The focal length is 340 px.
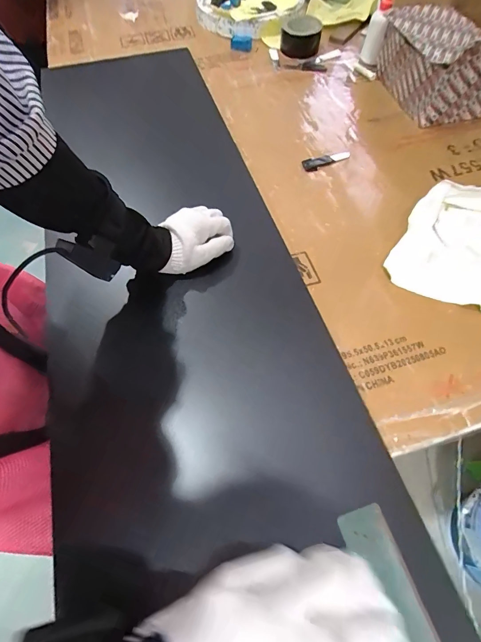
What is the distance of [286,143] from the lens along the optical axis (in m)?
0.649

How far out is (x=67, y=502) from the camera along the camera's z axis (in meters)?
0.368

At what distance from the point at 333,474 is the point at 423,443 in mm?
109

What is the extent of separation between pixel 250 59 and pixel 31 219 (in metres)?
0.649

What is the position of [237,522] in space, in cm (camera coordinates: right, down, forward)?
(-0.4, 23.1, 39.1)

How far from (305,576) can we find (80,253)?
388mm

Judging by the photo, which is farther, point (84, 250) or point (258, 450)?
point (258, 450)

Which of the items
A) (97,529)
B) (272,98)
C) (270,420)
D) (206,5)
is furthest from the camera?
(206,5)

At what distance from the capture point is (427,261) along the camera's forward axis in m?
0.486

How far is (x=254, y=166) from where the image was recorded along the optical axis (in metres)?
0.647

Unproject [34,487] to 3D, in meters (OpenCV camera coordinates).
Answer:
(-0.242, 0.196, 0.400)

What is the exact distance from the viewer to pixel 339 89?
68.5 cm

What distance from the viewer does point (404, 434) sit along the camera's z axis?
388 mm

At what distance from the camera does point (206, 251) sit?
0.479 meters

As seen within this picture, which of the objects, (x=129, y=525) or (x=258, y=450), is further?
(x=258, y=450)

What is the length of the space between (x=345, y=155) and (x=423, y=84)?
0.545 feet

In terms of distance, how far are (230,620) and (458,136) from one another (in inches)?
30.72

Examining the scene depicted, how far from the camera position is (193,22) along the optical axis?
2.648 feet

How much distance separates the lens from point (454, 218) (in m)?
0.493

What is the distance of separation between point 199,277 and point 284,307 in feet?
0.426

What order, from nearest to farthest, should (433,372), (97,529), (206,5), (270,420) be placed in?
1. (97,529)
2. (433,372)
3. (270,420)
4. (206,5)

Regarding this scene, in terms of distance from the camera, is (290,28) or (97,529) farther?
(290,28)

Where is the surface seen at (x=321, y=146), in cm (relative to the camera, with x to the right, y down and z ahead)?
(15.2, -33.0, 64.5)
